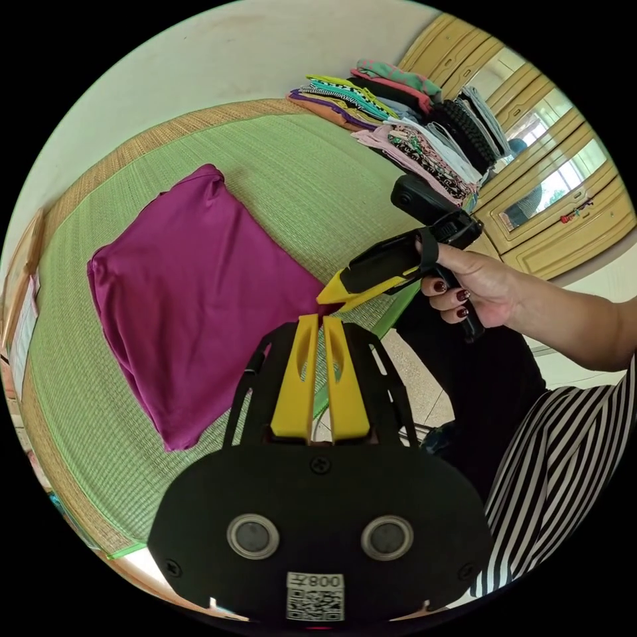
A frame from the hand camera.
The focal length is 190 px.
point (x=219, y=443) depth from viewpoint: 15.5 cm.
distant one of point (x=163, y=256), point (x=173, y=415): Point (x=163, y=256).
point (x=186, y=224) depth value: 19.7 cm.
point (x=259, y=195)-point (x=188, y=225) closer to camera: Point (x=188, y=225).
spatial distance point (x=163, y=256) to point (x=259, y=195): 16.9 cm.
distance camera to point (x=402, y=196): 16.5 cm.
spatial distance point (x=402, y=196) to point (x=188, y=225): 27.4 cm.
